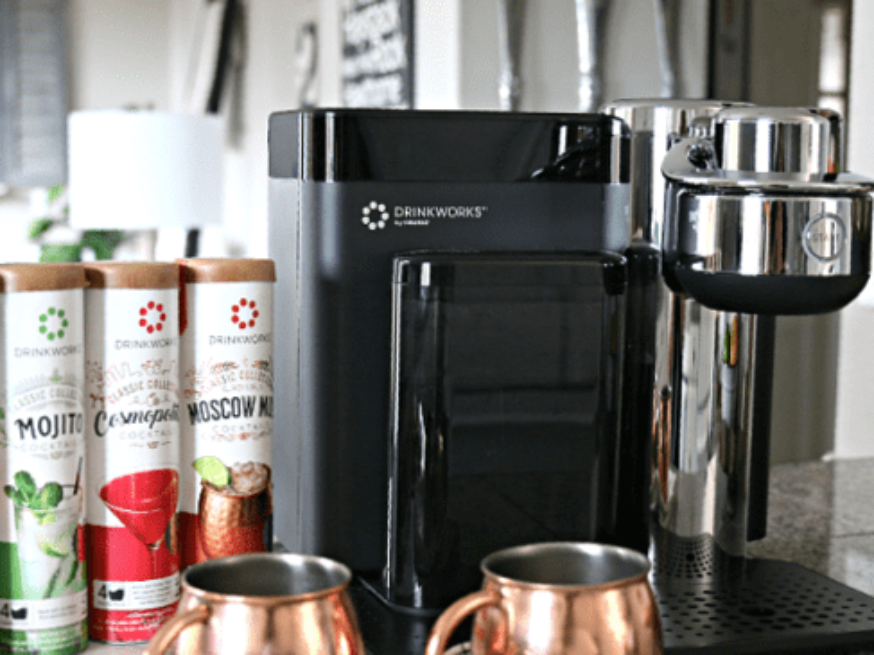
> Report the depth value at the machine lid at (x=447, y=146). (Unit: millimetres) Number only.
1067
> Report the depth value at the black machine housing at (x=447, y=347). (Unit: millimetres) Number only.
1014
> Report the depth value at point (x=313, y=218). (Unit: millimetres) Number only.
1066
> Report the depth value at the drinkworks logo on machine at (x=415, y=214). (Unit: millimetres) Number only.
1065
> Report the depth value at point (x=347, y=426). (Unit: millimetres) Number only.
1076
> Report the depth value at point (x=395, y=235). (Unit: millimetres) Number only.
1064
